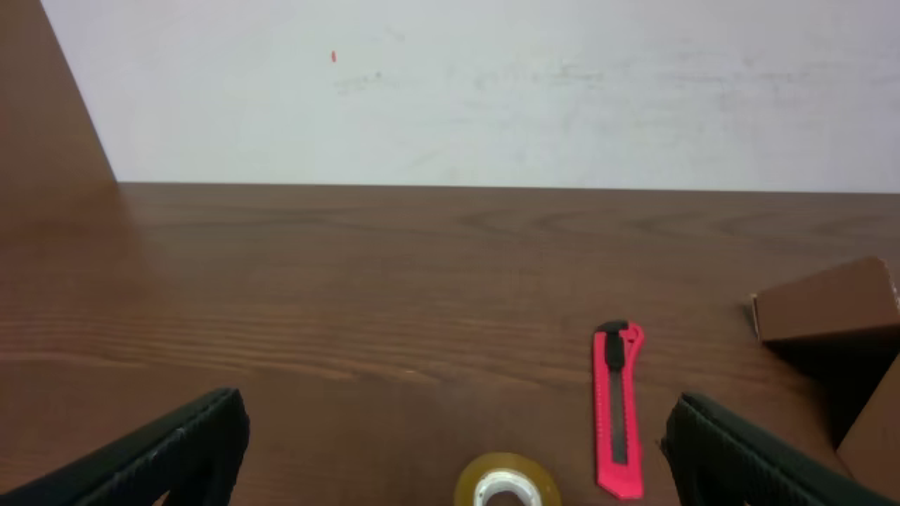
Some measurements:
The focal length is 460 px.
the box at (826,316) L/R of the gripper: right
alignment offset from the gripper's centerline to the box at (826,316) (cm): right by 23.2 / down by 8.6
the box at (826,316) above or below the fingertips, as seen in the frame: above
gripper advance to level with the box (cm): 16.4
